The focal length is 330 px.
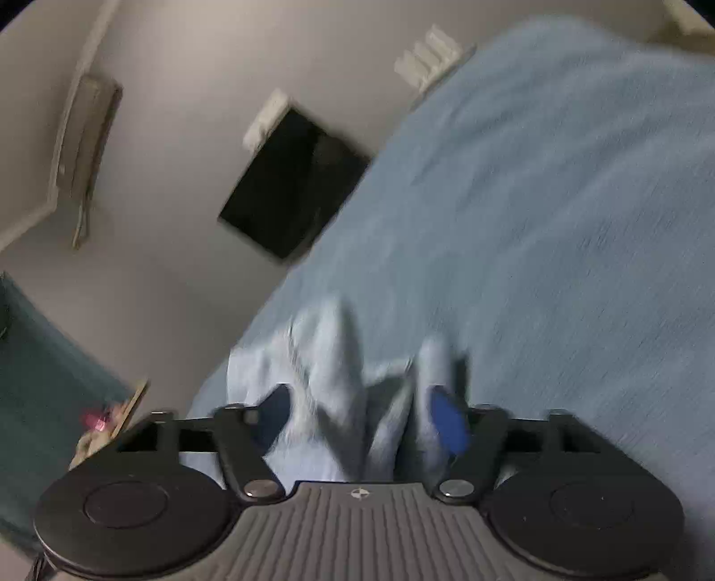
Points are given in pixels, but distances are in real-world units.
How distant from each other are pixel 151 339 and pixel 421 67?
2350mm

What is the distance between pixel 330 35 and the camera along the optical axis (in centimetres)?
121.1

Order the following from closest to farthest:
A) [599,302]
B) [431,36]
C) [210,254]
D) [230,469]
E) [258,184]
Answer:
1. [230,469]
2. [599,302]
3. [431,36]
4. [258,184]
5. [210,254]

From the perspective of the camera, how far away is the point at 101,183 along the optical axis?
171.5cm

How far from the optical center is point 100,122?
4.680ft

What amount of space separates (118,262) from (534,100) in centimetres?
270.5

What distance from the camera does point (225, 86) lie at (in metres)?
1.380

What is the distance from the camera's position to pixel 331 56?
1.277m

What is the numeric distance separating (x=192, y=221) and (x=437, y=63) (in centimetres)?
165.4

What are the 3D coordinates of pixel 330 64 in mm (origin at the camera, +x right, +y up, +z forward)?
(-142, 1183, 1303)

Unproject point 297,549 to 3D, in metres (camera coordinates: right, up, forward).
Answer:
(-0.010, -0.038, 0.042)

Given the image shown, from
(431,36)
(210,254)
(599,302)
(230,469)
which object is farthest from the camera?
(210,254)

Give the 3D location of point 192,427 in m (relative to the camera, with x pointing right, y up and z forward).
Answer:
(-0.045, -0.032, 0.079)

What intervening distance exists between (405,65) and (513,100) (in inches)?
49.64

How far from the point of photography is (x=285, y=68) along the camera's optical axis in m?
1.324

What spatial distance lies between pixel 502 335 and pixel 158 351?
93.50 inches

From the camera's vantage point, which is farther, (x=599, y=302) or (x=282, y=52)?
(x=282, y=52)

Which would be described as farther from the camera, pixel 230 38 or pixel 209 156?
pixel 209 156

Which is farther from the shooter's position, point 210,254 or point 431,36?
point 210,254

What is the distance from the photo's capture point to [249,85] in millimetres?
1379

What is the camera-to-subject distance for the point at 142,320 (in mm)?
2031

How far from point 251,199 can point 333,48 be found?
89.2 centimetres

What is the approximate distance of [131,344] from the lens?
6.276ft
